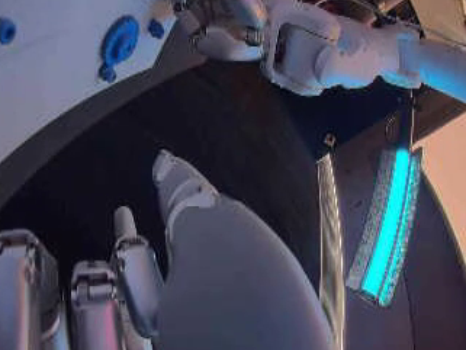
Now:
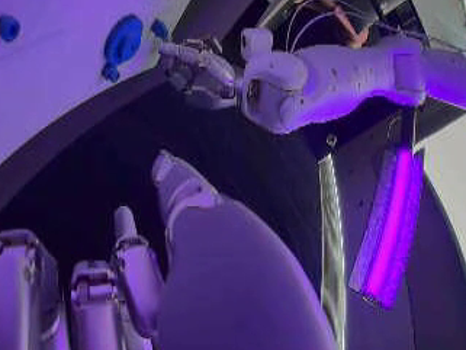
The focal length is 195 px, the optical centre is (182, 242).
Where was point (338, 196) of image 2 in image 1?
[337, 196]
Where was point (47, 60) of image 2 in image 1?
[44, 60]
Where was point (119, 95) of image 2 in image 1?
[117, 95]
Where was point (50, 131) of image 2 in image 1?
[47, 131]
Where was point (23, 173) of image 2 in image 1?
[21, 173]
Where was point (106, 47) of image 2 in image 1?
[103, 47]
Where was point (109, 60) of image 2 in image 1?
[106, 60]
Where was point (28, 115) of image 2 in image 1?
[25, 115]
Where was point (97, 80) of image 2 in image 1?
[94, 81]
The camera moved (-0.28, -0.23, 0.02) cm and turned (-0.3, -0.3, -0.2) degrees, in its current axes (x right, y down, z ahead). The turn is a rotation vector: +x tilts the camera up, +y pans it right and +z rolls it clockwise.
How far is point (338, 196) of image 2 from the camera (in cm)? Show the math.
Same point in image 1: (337, 196)
Lens distortion: too large to triangulate
Depth ~ 155.6 cm
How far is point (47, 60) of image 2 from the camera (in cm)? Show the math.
Same point in image 1: (44, 60)
Lens distortion: too large to triangulate
Depth ~ 12.9 cm
